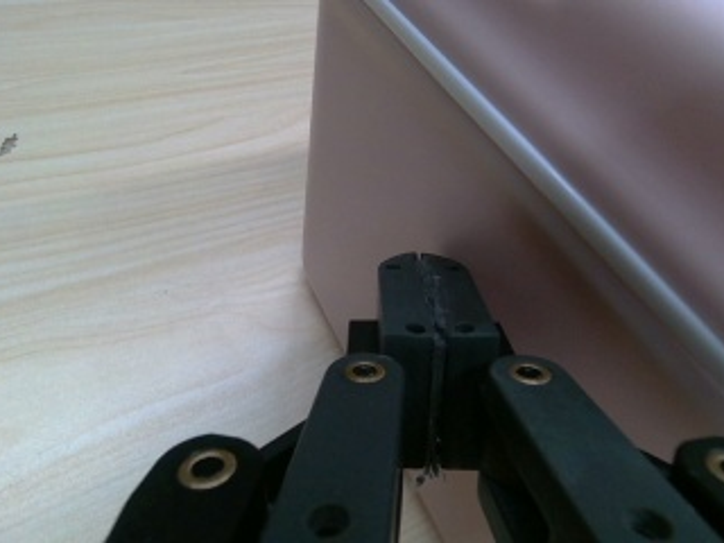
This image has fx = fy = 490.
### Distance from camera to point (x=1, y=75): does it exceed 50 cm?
No

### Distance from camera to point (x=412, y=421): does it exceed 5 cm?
Yes

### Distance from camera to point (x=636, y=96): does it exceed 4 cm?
Yes

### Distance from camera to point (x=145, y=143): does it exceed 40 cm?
No

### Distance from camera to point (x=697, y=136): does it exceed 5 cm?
Yes

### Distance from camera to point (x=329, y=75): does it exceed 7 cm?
Yes

